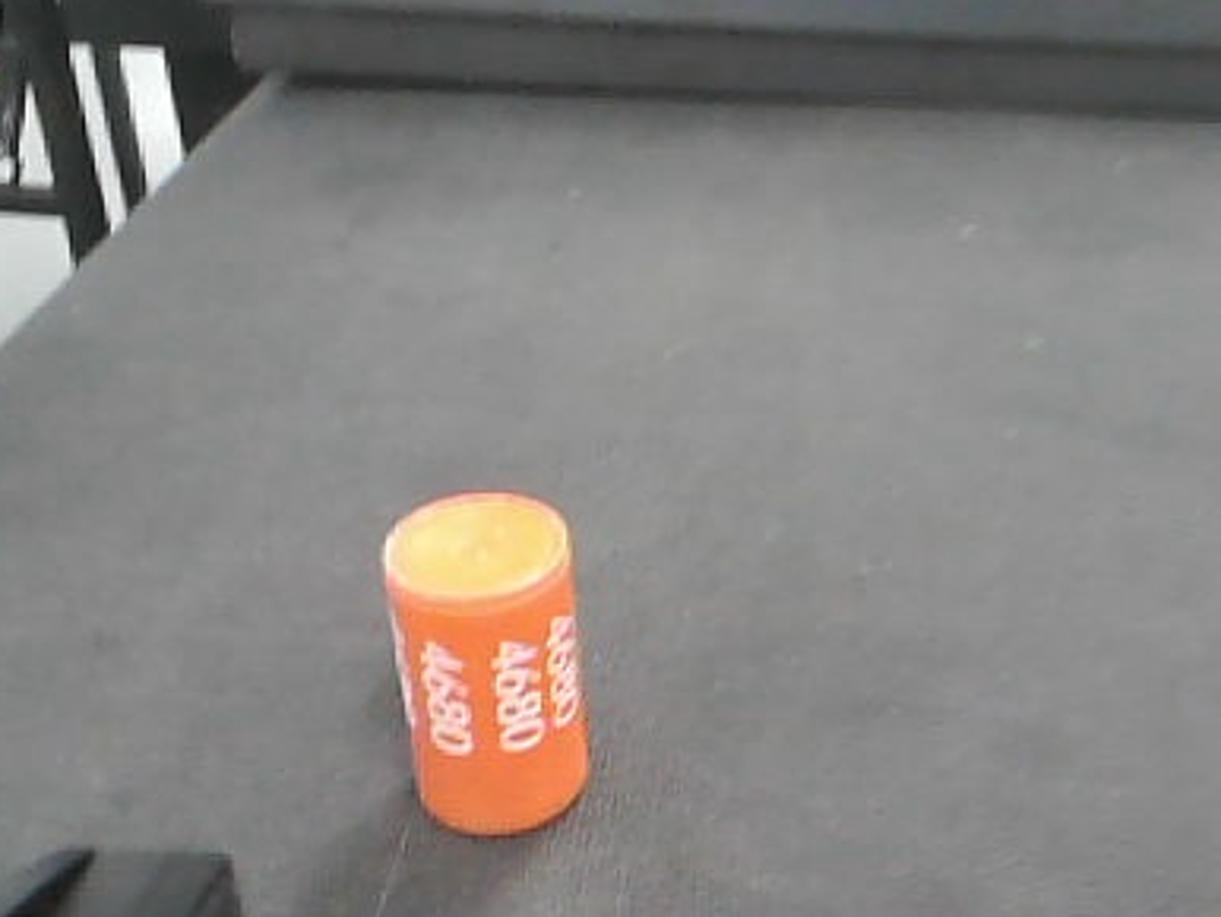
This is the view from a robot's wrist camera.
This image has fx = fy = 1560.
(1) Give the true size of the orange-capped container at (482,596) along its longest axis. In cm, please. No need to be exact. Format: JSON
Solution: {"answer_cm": 9}
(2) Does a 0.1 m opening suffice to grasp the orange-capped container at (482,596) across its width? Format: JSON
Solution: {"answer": true}
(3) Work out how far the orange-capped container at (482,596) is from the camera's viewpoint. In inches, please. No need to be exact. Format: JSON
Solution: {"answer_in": 15}
